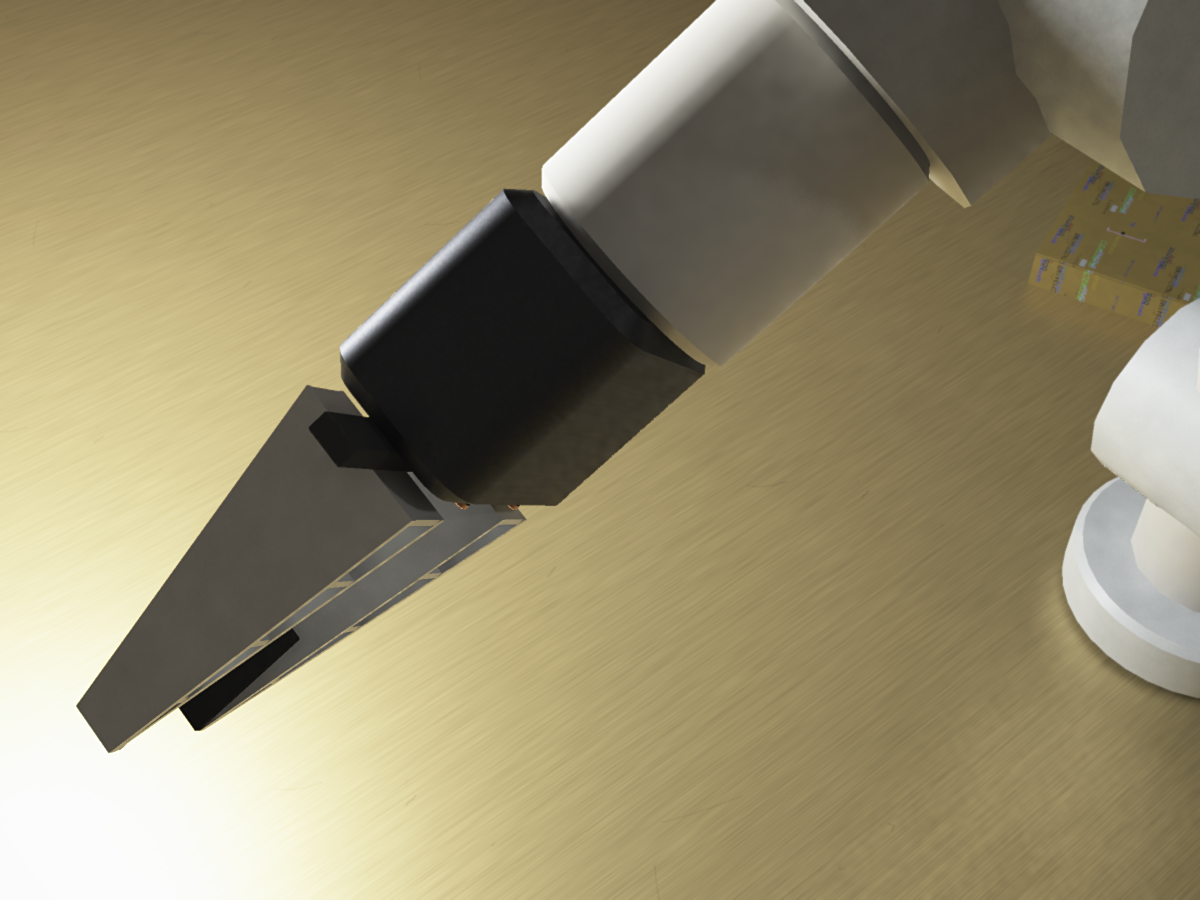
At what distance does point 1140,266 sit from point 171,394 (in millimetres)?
625

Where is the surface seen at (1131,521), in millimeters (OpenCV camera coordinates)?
(289, 39, 860)

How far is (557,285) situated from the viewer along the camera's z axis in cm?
33.2

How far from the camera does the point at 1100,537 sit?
2.793 feet

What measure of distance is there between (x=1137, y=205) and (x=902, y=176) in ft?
2.637

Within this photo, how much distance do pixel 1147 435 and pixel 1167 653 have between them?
117 millimetres

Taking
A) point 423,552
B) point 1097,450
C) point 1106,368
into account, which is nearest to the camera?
point 423,552

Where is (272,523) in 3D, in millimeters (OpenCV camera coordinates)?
(-74, 17, 356)

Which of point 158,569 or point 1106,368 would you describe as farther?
point 1106,368

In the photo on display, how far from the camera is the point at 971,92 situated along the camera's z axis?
0.320 meters

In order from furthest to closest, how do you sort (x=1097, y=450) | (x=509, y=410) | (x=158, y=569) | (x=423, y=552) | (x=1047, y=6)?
(x=158, y=569), (x=1097, y=450), (x=423, y=552), (x=509, y=410), (x=1047, y=6)

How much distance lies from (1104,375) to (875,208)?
0.699 m

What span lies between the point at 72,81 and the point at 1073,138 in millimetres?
1041

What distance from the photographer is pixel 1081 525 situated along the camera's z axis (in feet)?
2.817

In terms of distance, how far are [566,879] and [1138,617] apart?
0.322 m

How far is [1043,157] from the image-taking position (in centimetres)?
115.9

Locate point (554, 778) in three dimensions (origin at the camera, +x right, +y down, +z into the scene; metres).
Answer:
(-0.023, 0.162, 0.782)

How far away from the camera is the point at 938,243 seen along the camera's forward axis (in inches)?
42.76

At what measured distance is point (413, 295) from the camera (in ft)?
1.123

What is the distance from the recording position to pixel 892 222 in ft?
3.616

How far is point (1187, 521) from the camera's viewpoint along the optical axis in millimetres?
775
